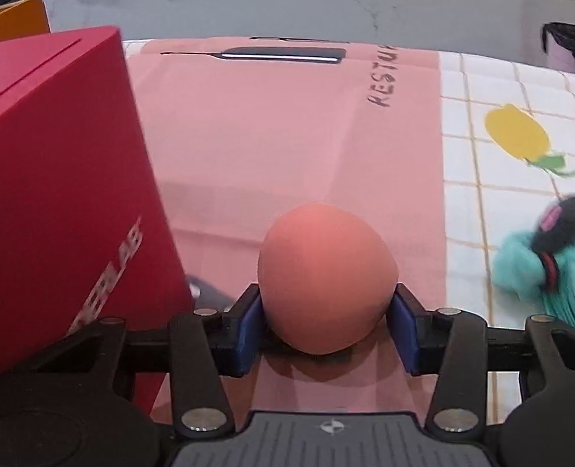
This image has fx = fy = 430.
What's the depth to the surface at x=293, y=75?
That's 33.5 centimetres.
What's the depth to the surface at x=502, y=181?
That's 23.3 centimetres.
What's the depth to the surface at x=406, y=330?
That's 12.0 centimetres.
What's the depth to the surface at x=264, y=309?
That's 14.2 centimetres.
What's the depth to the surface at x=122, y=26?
That's 162.6 centimetres.
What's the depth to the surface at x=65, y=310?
That's 9.4 centimetres.
